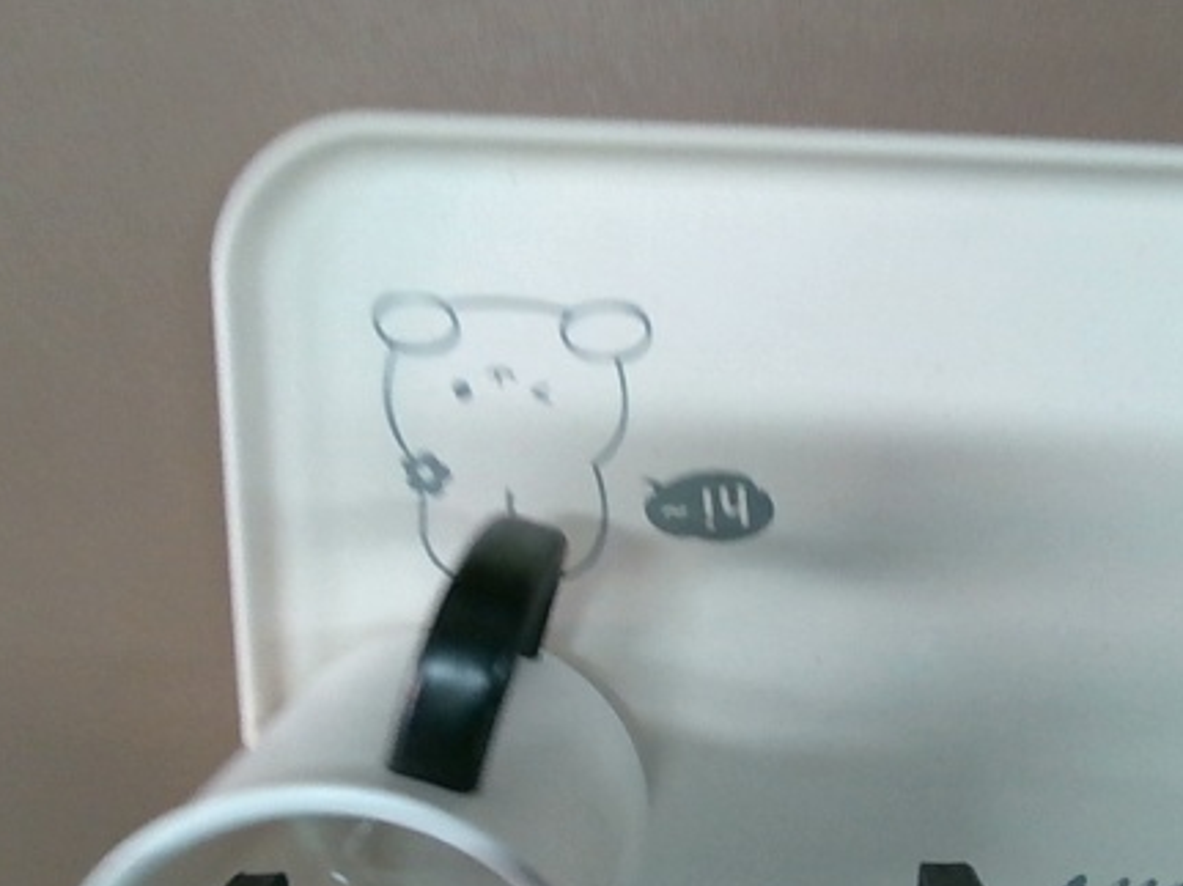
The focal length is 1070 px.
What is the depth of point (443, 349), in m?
0.231
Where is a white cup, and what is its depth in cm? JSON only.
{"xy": [575, 769], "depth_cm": 20.2}
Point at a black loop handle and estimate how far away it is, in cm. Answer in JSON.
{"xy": [481, 648], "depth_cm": 17.2}
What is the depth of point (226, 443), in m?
0.229
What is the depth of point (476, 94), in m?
0.219
